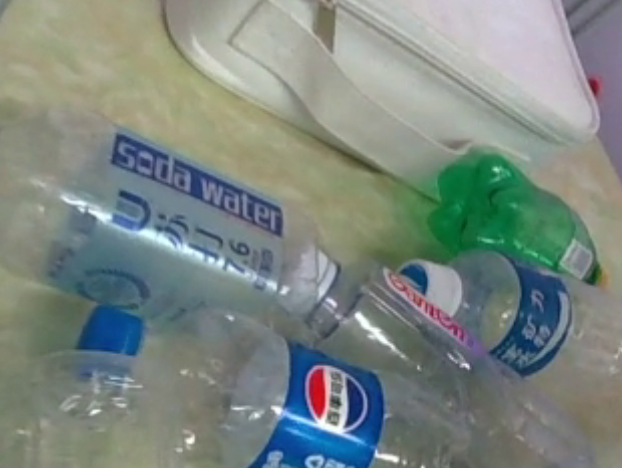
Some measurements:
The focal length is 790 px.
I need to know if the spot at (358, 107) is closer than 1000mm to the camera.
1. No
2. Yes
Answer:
2. Yes
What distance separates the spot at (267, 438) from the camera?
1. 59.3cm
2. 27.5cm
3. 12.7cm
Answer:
2. 27.5cm
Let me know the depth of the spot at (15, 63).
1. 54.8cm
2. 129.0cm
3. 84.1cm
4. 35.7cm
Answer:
4. 35.7cm
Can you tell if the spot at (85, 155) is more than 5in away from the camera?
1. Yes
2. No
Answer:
1. Yes
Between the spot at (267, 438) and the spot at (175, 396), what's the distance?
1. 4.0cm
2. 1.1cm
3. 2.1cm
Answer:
1. 4.0cm
